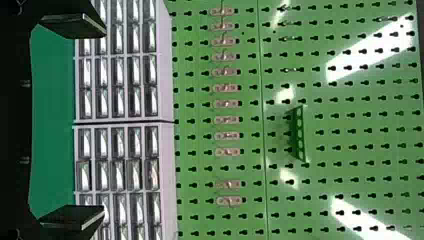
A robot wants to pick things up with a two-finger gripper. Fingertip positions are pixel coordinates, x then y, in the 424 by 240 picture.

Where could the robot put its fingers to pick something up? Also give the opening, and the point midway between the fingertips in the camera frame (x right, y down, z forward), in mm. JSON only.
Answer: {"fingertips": [[291, 120], [313, 129]], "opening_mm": 67, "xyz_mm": [257, 8, 622]}

